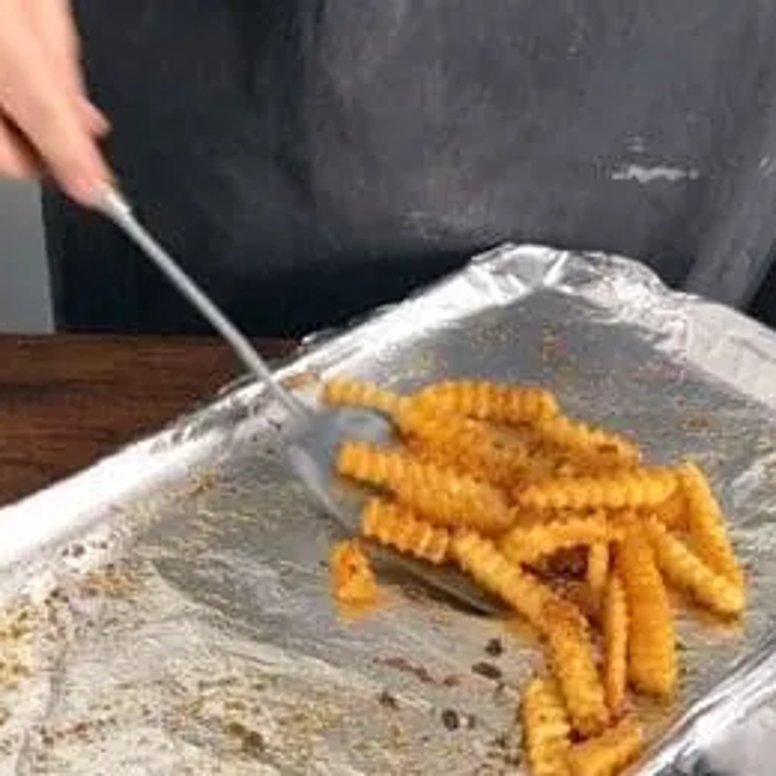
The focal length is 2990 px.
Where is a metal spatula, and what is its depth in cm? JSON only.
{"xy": [305, 422], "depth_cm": 124.7}
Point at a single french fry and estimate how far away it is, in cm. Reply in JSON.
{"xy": [428, 487], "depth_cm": 119.2}
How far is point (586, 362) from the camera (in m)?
1.318
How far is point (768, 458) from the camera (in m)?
1.266
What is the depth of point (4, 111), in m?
1.157
